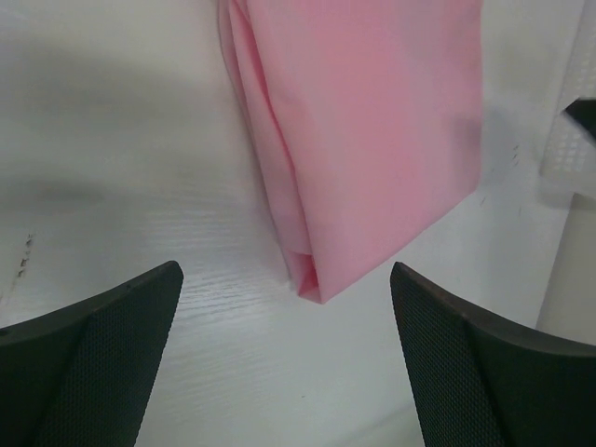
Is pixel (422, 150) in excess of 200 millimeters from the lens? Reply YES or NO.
YES
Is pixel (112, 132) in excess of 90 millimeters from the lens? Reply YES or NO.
YES
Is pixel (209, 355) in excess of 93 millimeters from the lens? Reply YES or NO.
YES
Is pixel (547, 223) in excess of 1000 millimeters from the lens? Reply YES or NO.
NO
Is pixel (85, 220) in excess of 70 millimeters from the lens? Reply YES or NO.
YES
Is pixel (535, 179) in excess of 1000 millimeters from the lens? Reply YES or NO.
NO
